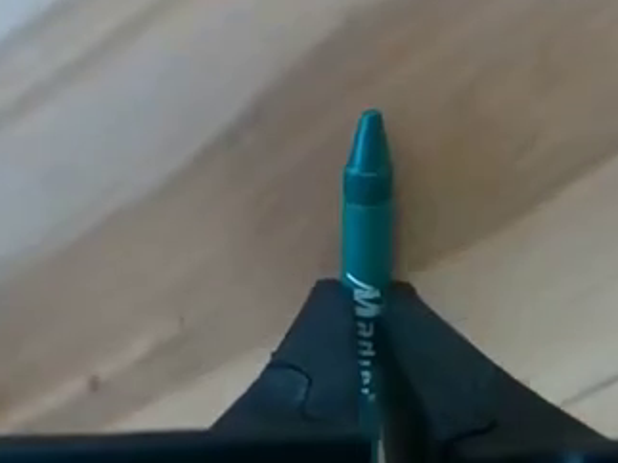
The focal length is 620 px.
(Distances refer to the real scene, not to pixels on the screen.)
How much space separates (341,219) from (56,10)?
53 millimetres

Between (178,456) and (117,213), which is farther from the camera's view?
(117,213)

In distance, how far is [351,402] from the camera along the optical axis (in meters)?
0.07

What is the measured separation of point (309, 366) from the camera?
0.242 feet

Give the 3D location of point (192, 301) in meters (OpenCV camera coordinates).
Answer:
(-0.020, 0.012, 0.106)

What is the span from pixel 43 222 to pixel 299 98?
0.05 m

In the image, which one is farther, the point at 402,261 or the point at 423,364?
the point at 402,261

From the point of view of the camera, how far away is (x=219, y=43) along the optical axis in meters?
0.09

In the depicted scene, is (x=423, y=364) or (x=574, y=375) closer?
(x=423, y=364)

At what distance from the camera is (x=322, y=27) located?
0.09 meters

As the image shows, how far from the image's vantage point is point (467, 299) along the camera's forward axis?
104mm

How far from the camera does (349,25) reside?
0.09m

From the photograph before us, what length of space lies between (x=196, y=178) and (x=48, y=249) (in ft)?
0.09

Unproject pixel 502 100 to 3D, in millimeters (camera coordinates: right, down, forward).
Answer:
(29, -20, 92)

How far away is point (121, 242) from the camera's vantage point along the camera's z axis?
10.2 cm

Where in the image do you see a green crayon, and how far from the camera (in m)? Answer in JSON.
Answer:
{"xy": [362, 222], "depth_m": 0.094}

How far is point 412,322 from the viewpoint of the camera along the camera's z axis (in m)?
0.09

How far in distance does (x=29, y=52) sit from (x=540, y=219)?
0.271 feet
